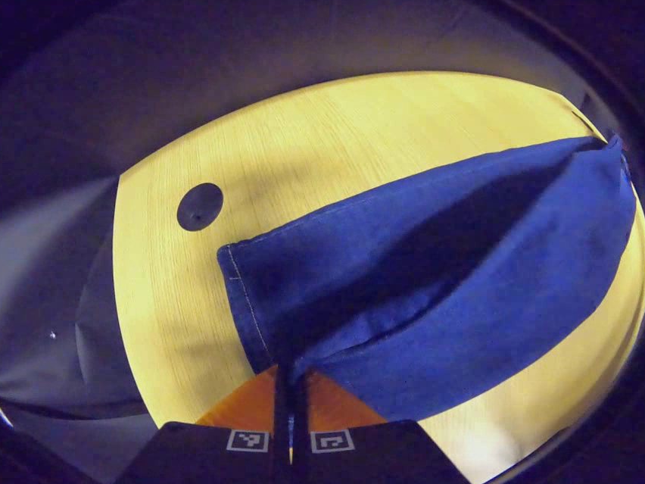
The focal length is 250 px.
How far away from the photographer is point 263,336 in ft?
0.55

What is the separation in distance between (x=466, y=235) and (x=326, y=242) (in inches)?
4.52

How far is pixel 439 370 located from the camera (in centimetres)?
13.8

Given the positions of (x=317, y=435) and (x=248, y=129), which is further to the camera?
(x=248, y=129)

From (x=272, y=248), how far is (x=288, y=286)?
3.7 centimetres

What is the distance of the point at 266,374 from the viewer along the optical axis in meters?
0.12

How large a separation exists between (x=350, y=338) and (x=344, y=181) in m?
0.14

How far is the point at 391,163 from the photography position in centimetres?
20.2

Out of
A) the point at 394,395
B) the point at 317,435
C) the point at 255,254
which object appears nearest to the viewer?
the point at 317,435

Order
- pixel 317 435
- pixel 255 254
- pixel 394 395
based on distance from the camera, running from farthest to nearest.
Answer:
pixel 255 254 > pixel 394 395 > pixel 317 435

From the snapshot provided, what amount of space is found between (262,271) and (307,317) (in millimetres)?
55

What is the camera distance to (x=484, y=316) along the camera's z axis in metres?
0.15

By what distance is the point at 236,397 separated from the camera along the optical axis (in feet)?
0.29

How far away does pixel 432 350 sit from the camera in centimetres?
14.5

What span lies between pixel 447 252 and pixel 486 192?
8.0 cm

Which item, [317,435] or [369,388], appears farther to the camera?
[369,388]

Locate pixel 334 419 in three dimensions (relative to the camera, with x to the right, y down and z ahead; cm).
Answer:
(0.8, 8.2, 7.4)

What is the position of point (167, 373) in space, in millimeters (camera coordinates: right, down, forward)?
(-146, 143, 165)

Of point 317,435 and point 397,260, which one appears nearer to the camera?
point 317,435

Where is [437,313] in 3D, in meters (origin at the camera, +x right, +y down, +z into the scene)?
(0.084, 0.055, 0.152)

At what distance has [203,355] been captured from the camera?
0.17m

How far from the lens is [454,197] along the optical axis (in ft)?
0.59

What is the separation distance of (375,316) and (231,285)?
0.381ft
